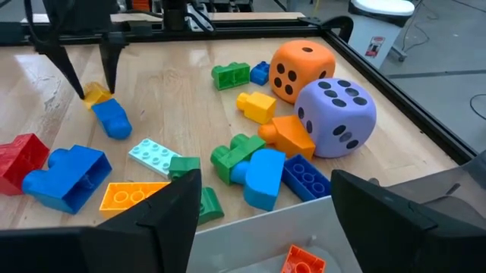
(1) If the green block @ 231,75 were knocked directly away from the blue block @ 61,186, would it slide toward the right or left edge of the picture?
Solution: right
(2) Would the blue block @ 61,186 have to shift left in the image to move horizontally toward the green block @ 231,75?
Solution: no
